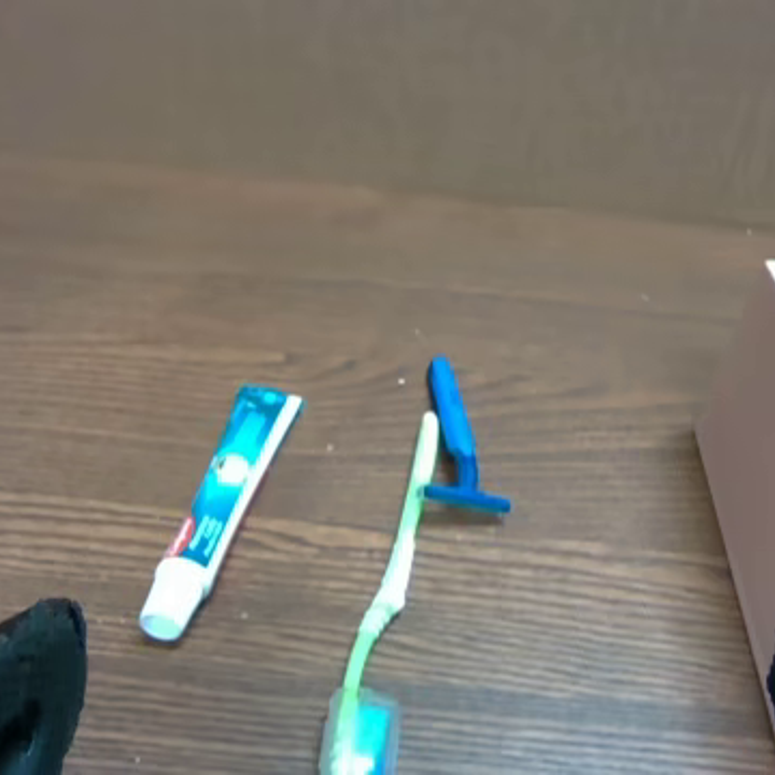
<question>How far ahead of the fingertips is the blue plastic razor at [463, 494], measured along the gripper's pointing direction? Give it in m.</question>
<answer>0.193 m</answer>
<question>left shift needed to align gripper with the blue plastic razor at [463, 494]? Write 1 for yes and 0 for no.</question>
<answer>0</answer>
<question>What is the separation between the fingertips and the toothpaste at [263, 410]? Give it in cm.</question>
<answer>26.4 cm</answer>
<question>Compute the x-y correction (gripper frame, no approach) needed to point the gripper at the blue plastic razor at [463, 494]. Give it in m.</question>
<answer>right 0.012 m, down 0.109 m</answer>
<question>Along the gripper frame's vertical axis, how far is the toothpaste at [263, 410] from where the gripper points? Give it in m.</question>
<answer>down 0.088 m</answer>
